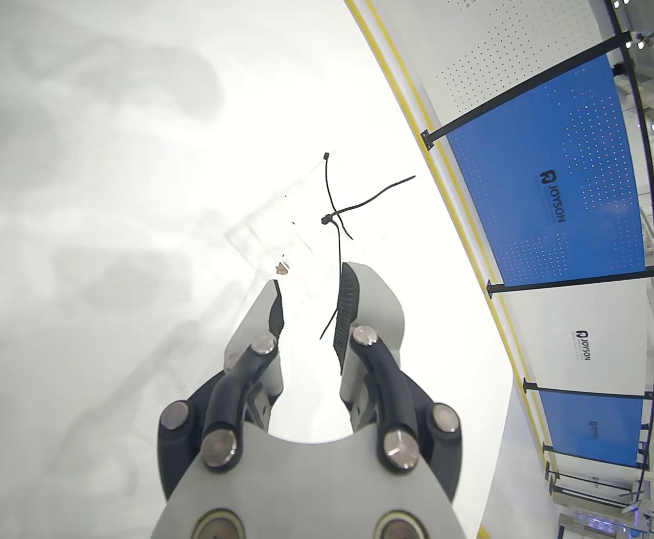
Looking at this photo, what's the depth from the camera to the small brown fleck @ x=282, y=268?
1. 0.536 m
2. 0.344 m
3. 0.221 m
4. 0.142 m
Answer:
3.
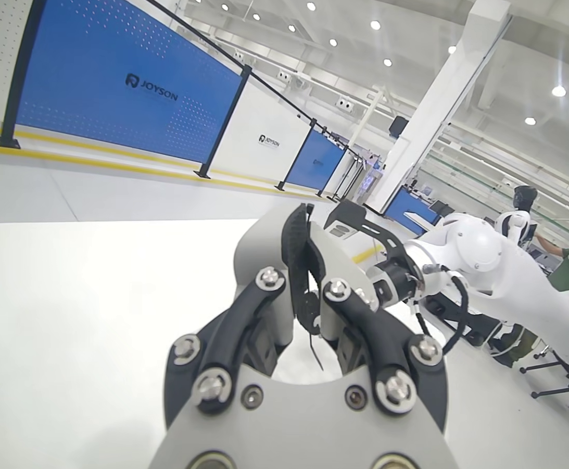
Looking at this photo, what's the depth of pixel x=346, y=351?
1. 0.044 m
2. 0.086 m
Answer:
2.
